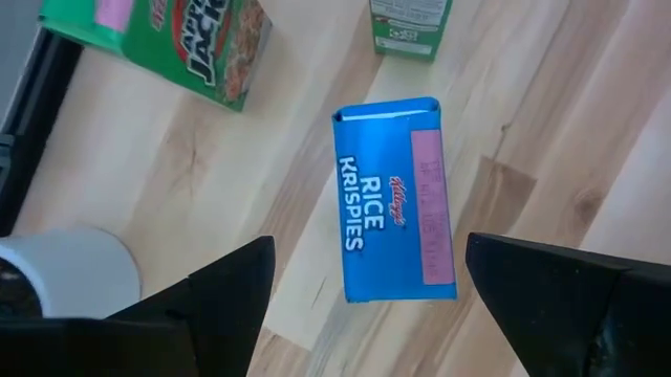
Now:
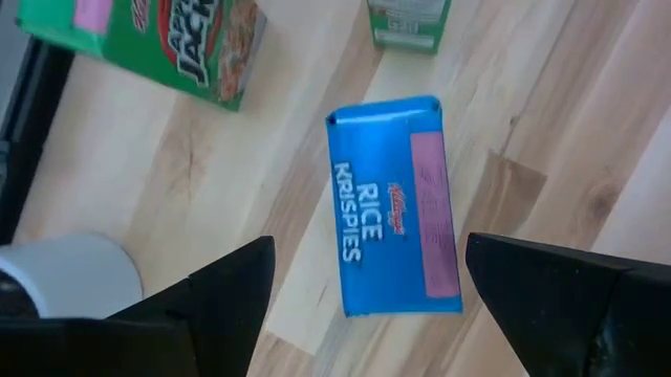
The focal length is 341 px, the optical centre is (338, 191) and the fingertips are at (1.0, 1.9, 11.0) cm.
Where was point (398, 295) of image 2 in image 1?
[397, 282]
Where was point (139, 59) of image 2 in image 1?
[154, 56]
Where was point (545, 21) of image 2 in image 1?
[535, 35]
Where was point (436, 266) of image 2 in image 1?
[433, 255]
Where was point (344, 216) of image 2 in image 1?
[348, 207]
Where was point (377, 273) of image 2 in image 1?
[378, 261]
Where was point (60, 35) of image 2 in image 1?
[82, 31]
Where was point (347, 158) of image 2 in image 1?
[352, 153]
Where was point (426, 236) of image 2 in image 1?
[424, 226]
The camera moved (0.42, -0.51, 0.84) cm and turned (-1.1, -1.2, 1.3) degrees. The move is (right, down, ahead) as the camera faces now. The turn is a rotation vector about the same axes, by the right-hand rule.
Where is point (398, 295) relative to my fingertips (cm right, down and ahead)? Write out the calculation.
In image 1: (397, 282)
Lens distortion: small
Without the rotation = (397, 282) rotated by (1.1, 1.2, -1.3) degrees = (406, 274)
Shift in y = 274 − 295 = -21 px
Pixels from centre = 274 − 191 = 83 px
Depth = (focal length × move down − pixels from centre × move ahead) / shift = (341 × (-0.51) − 83 × 0.84) / (-21) = (-173.91 − 69.72) / (-21) = -243.63 / (-21) = 11.6 cm
Right of the camera = (x − centre x) × depth / focal length = (398 − 338) × 11.6 / 341 = 2.0 cm
Down from the camera = (y − centre y) × depth / focal length = (295 − 191) × 11.6 / 341 = 3.5 cm
From the fingertips = (right, down, depth) − fingertips = (2.0, 3.5, 11.6) − (1.0, 1.9, 11.0) = (1.0, 1.6, 0.6) cm
Would closing now pinch that exact spot? maybe
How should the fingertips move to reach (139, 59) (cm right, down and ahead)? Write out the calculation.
In image 1: (154, 56)
Lens distortion: small
Without the rotation = (154, 56) rotated by (1.1, 1.2, -1.3) degrees = (159, 54)
Shift in x = 159 − 139 = 20 px
Pixels from centre = 159 − 338 = -179 px
Depth = (focal length × move right − pixels from centre × move ahead) / shift = (341 × 0.42 − (-179) × 0.84) / 20 = (143.22 − (-150.36)) / 20 = 293.58 / 20 = 14.7 cm
Right of the camera ≈ -8.7 cm
Down from the camera ≈ -5.8 cm
From the fingertips = (right, down, depth) − fingertips = (-8.7, -5.8, 14.7) − (1.0, 1.9, 11.0) = (-9.7, -7.7, 3.7) cm
Would closing now pinch that exact spot? no
